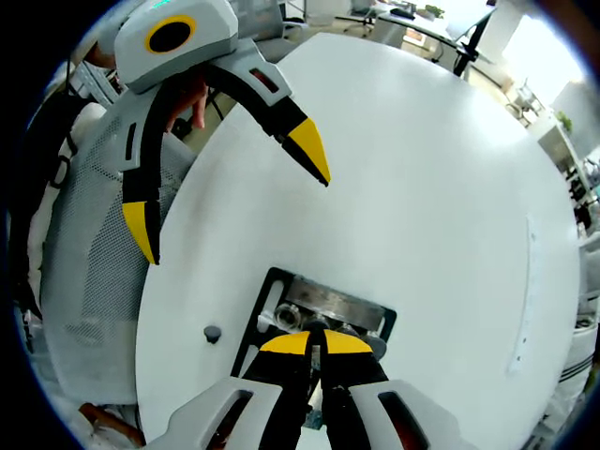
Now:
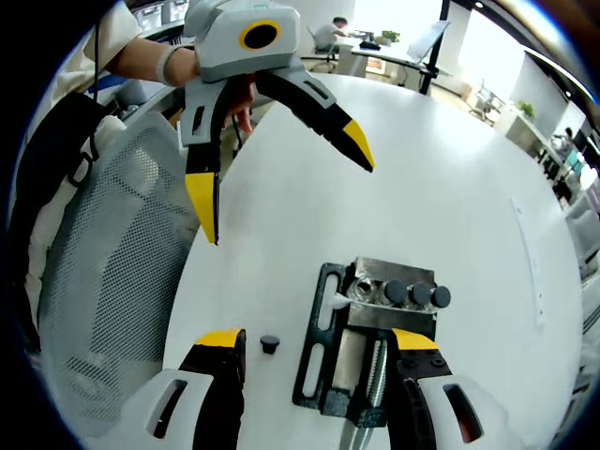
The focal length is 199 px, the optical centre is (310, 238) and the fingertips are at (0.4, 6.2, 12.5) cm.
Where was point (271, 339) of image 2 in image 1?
[214, 331]
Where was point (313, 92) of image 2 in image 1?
[259, 84]
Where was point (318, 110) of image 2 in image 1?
[263, 106]
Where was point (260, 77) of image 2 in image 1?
[204, 68]
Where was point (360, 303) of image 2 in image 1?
[282, 328]
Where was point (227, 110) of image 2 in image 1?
[170, 113]
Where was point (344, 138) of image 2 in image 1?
[292, 144]
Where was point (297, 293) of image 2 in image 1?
[242, 292]
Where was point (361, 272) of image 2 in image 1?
[290, 298]
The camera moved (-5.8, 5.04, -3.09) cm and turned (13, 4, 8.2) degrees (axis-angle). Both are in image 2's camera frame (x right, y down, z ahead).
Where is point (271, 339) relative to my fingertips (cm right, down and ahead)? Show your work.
Same point in image 1: (214, 331)
Lens distortion: too large to triangulate
Depth ~ 16.9 cm
Right of the camera ~ -3.7 cm
Down from the camera ~ 9.5 cm
Offset = (right, down, depth) - fingertips = (-3.7, 9.5, 16.9) - (0.4, 6.2, 12.5) = (-4.1, 3.3, 4.4) cm
If I closed now, would that point be between the fingertips? no
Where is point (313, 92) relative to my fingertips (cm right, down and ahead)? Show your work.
Same point in image 1: (259, 84)
Lens distortion: too large to triangulate
Depth ~ 13.8 cm
Right of the camera ~ 0.3 cm
Down from the camera ~ -12.6 cm
Offset = (right, down, depth) - fingertips = (0.3, -12.6, 13.8) - (0.4, 6.2, 12.5) = (-0.1, -18.8, 1.3) cm
If I closed now, would that point be between the fingertips? no
